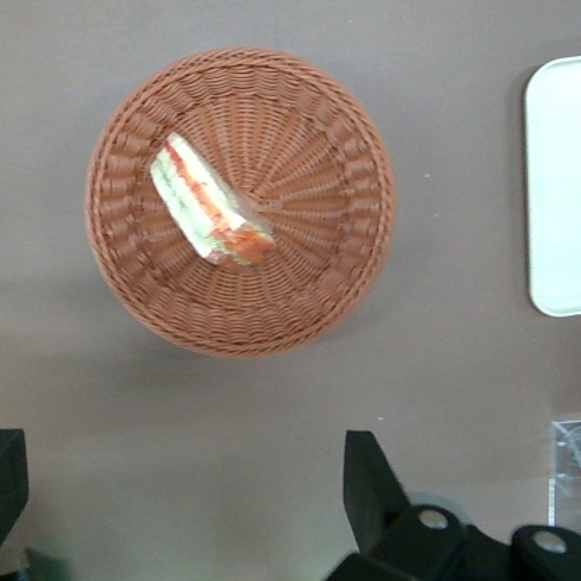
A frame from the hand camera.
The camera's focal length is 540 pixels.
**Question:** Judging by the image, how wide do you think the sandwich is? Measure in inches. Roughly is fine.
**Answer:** About 2 inches

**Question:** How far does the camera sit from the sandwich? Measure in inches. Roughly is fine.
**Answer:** About 18 inches

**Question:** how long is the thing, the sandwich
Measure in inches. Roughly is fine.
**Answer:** About 6 inches

